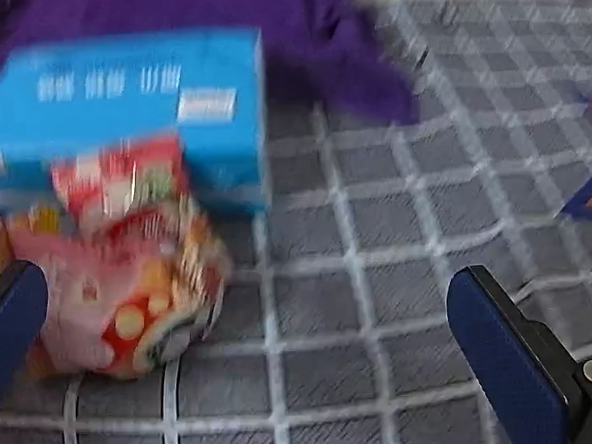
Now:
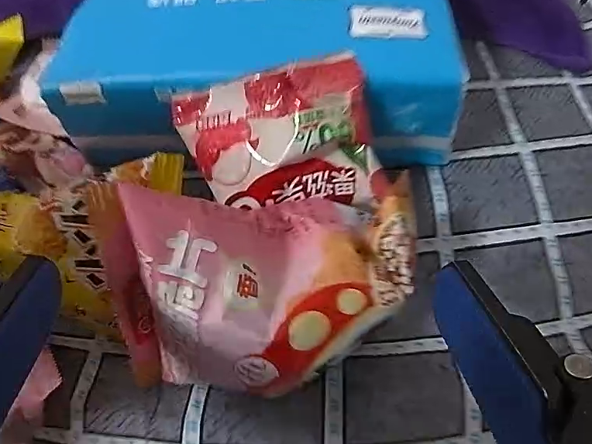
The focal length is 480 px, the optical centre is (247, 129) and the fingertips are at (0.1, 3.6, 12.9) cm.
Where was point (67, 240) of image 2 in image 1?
out of view
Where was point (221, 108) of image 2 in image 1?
[84, 174]
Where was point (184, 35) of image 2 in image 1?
[61, 118]
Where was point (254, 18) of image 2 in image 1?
[110, 105]
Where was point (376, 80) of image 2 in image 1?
[192, 151]
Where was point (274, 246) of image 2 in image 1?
[113, 271]
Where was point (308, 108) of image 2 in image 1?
[141, 173]
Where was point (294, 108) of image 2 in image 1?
[131, 173]
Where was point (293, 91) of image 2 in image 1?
[130, 162]
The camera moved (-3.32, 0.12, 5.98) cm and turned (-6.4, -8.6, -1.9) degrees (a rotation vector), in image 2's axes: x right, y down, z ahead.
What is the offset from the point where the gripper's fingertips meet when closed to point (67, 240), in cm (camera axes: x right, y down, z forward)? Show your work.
Match in image 1: out of view, so can't triangulate
Depth ≈ 13.4 cm
Right of the camera ≈ -5.4 cm
Down from the camera ≈ 3.3 cm
Offset = (right, down, depth) - fingertips = (-5.4, 3.3, 13.4) - (0.1, 3.6, 12.9) = (-5.5, -0.3, 0.5) cm
Is that point where the fingertips would close? no
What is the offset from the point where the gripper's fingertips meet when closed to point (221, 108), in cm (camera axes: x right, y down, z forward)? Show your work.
Match in image 1: (84, 174)
Lens distortion: too large to triangulate
Depth ≈ 15.4 cm
Right of the camera = (x - centre x) × depth / focal length = (221 - 247) × 15.4 / 480 = -0.8 cm
Down from the camera = (y - centre y) × depth / focal length = (108 - 129) × 15.4 / 480 = -0.7 cm
Offset = (right, down, depth) - fingertips = (-0.8, -0.7, 15.4) - (0.1, 3.6, 12.9) = (-0.9, -4.3, 2.5) cm
Is that point where the fingertips would close? no
